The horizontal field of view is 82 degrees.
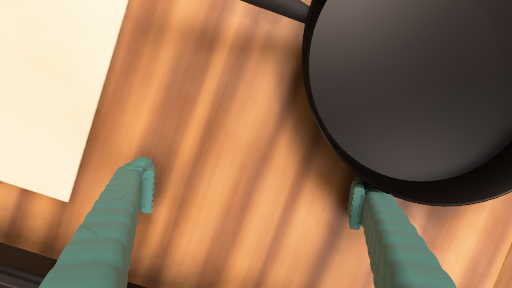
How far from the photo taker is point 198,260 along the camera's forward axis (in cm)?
30.7

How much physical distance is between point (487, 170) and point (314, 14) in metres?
0.225

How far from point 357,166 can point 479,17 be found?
7.41 inches

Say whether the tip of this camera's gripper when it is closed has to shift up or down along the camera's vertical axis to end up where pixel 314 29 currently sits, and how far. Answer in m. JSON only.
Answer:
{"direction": "up", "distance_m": 0.156}

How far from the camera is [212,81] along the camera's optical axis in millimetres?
292

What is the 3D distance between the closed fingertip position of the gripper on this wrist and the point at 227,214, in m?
0.037

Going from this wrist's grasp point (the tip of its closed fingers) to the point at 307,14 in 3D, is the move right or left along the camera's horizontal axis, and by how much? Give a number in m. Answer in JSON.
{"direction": "right", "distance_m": 0.046}

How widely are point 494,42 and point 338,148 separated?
0.188 meters

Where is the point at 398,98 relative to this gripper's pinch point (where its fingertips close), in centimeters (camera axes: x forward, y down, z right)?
(-0.8, -9.0, 14.3)

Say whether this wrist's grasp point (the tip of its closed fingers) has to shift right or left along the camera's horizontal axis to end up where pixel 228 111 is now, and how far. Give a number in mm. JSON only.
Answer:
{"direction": "left", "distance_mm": 24}

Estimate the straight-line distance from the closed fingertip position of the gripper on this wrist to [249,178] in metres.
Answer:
0.011

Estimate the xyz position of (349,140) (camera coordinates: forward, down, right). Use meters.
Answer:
(0.294, -0.003, 0.093)

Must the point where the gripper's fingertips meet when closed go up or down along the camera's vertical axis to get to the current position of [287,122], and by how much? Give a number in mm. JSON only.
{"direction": "up", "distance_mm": 67}

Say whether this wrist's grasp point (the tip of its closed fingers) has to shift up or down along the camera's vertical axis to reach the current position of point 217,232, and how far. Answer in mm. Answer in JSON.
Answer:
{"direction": "down", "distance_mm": 45}

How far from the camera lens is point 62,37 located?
28.2 cm

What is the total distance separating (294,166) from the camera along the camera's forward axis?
0.300 metres

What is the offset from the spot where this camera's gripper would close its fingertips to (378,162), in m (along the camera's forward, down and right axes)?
(-0.003, -0.027, 0.126)

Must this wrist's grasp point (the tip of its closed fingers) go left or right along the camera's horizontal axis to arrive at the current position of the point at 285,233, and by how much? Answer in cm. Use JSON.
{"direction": "right", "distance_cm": 3.4}

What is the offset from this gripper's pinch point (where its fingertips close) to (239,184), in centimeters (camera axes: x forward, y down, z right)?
(0.1, -0.5, -1.4)

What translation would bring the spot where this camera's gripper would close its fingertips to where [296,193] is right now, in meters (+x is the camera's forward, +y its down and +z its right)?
(0.003, 0.005, 0.044)
